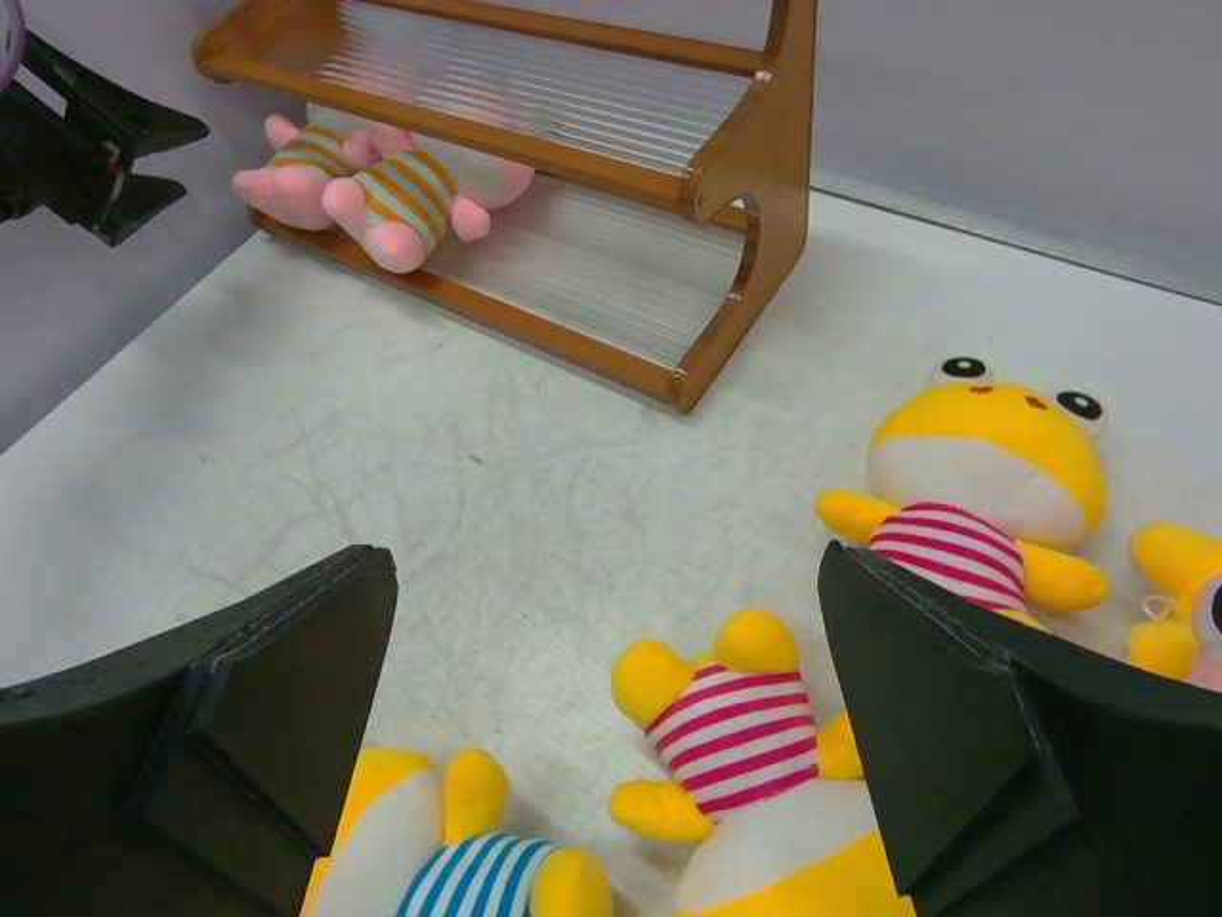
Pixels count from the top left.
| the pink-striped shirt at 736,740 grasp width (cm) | 7.6 |
